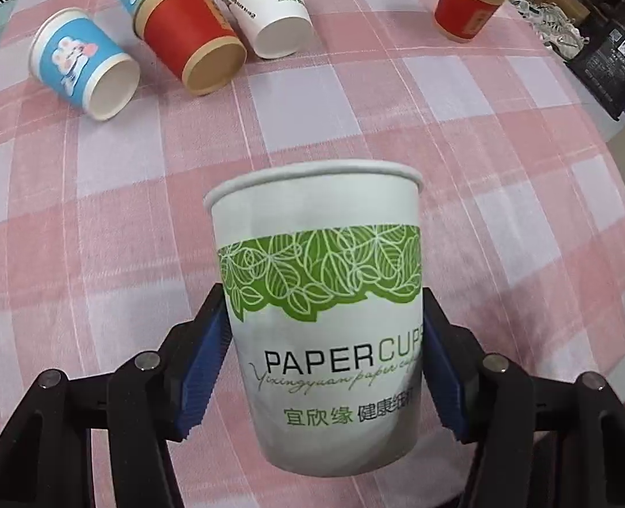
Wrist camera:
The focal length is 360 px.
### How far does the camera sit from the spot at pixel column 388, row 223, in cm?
The camera is 8.7 cm from the spot at pixel column 388, row 223.

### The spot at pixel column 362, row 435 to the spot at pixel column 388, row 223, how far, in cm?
That's roughly 5.7 cm.

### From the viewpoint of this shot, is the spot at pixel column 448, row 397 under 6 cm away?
No

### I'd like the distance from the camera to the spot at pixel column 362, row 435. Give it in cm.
Maybe 8.6 cm.

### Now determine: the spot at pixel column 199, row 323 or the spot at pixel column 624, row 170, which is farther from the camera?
My answer is the spot at pixel column 624, row 170.

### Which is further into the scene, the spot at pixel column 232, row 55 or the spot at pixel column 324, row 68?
the spot at pixel column 324, row 68

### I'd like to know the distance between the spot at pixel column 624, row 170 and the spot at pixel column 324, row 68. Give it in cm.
Around 99.6 cm.

